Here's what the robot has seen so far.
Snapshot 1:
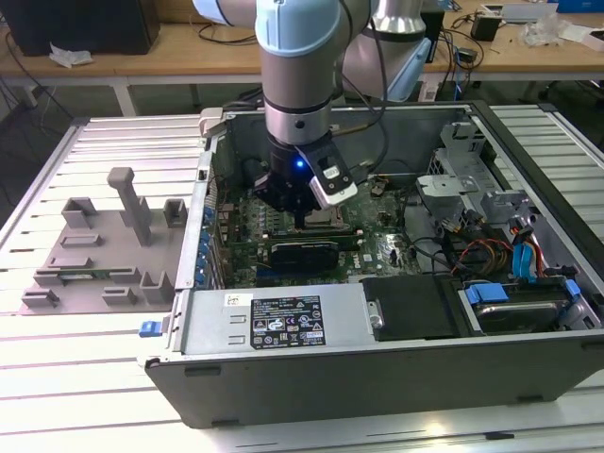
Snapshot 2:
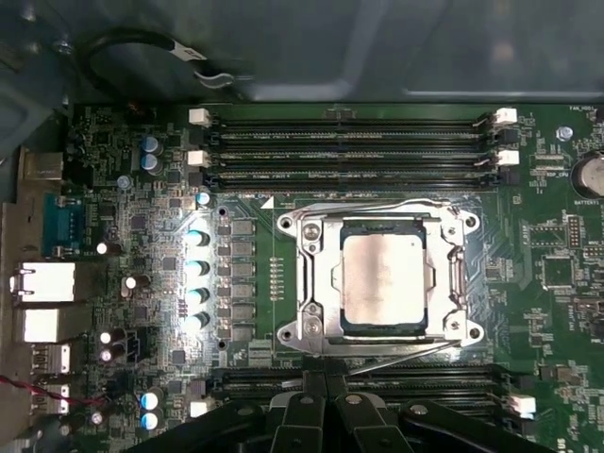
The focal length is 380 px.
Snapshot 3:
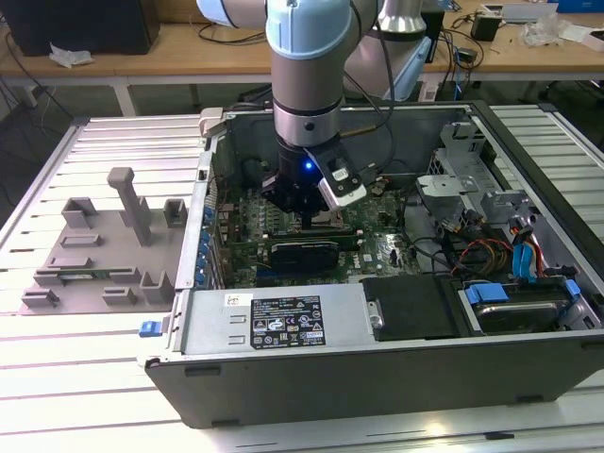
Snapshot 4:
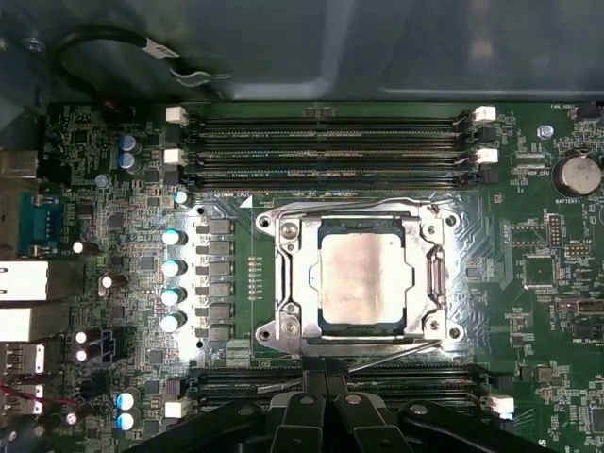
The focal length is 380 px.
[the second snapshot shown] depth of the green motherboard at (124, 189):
0.19 m
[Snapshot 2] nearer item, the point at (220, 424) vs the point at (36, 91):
the point at (220, 424)
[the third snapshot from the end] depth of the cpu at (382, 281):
0.18 m
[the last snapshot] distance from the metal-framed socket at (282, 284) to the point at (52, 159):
0.13 m
